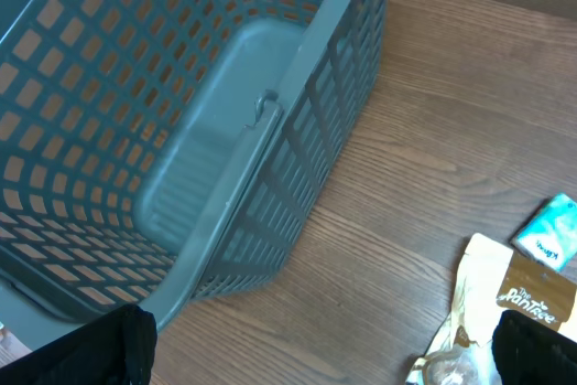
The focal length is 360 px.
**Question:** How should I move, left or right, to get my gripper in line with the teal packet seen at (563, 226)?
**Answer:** Right

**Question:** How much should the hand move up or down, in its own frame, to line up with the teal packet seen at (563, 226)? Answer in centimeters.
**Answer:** Down by 12.0 centimeters

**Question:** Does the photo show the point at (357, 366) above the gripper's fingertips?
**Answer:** No

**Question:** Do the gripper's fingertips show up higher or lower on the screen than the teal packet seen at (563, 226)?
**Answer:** Lower

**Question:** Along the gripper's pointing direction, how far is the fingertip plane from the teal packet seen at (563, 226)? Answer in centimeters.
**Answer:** Around 25.6 centimeters

